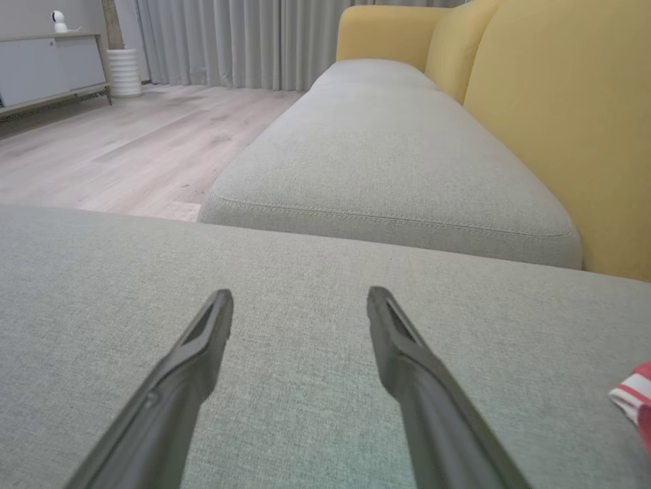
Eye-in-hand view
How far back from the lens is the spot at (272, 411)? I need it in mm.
Approximately 152 mm.

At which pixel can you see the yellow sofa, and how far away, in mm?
(572, 101), 599 mm

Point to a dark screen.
I can't spot any dark screen.

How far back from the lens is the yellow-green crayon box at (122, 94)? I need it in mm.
I can't see the yellow-green crayon box here.

